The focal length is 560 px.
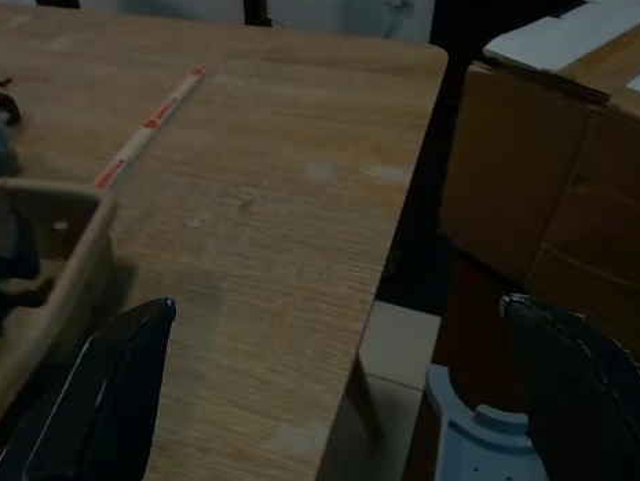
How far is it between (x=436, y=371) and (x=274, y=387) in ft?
0.256

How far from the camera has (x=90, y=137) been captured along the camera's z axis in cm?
41.0

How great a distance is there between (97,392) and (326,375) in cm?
19.0

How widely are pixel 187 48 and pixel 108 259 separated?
312 mm

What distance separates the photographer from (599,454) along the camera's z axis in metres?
0.077

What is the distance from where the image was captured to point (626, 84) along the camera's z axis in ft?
0.787

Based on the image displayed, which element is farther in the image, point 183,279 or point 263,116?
point 263,116

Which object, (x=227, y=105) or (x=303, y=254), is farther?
(x=227, y=105)

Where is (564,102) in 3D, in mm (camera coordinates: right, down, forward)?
(104, -59, 244)

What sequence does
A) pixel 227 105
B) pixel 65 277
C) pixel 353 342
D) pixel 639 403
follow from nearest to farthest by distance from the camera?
pixel 639 403
pixel 65 277
pixel 353 342
pixel 227 105

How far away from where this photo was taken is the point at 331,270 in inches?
12.06

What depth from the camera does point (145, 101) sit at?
0.453m

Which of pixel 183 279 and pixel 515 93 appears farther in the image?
pixel 183 279

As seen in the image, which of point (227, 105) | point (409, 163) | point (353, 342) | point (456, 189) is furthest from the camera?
point (227, 105)

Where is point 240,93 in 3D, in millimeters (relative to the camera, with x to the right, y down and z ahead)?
(-68, -122, 462)

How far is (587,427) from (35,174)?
38.2cm

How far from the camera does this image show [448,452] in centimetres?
24.0

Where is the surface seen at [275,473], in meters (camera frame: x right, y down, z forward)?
(-0.018, 0.092, 0.221)

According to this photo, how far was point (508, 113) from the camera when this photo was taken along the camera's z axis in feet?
0.872

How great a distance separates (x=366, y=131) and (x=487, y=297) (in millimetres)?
162

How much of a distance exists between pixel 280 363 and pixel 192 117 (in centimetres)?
24.3

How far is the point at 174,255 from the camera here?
314mm

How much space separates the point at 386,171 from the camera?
377mm
